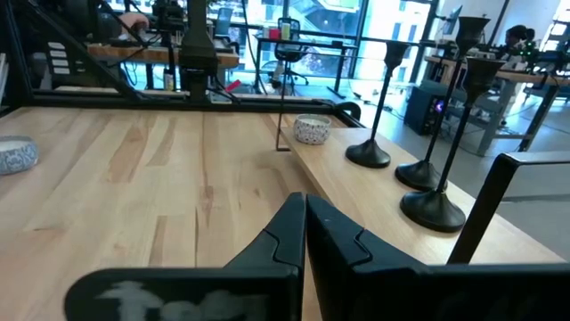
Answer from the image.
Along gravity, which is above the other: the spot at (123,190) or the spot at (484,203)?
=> The spot at (484,203)
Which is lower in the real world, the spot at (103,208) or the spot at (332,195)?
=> The spot at (103,208)
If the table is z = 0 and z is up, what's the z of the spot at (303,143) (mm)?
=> 45 millimetres
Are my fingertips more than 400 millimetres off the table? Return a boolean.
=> False
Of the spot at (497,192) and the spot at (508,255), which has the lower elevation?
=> The spot at (508,255)
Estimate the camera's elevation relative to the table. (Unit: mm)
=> 233 millimetres
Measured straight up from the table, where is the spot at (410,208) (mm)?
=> 56 millimetres
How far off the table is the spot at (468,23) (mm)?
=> 244 millimetres
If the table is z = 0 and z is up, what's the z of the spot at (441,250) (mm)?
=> 48 millimetres
